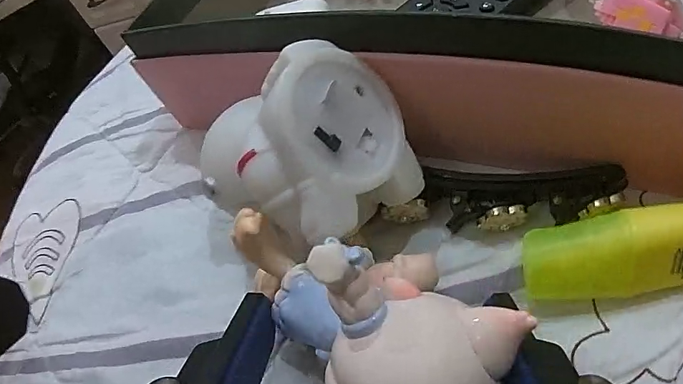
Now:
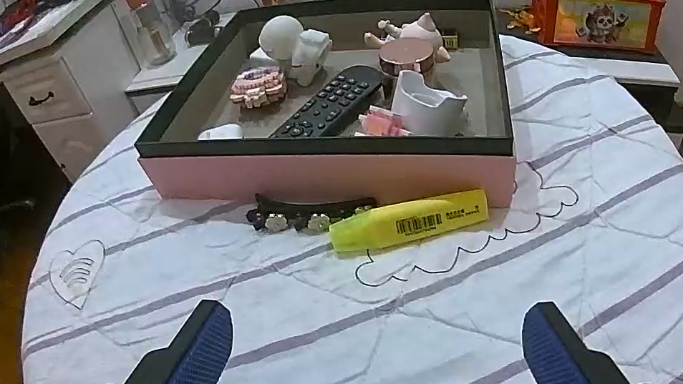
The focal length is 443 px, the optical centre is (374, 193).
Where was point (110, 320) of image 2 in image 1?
[71, 359]
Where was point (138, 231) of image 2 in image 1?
[134, 189]
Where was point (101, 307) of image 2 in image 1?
[62, 329]
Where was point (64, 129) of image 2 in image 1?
hidden
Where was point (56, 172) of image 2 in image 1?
hidden
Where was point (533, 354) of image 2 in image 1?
on the gripper
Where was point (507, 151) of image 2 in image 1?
out of view
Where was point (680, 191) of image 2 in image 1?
out of view
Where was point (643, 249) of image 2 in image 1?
out of view
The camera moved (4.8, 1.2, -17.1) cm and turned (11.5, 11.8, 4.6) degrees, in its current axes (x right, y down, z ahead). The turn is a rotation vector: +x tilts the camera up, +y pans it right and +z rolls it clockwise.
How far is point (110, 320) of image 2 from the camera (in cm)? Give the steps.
Same point in image 1: (71, 359)
Lens distortion: too large to triangulate
Depth by eye ≈ 26.7 cm
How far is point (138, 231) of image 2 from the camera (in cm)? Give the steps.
Same point in image 1: (134, 189)
Lens distortion: too large to triangulate
Depth by eye ≈ 32.3 cm
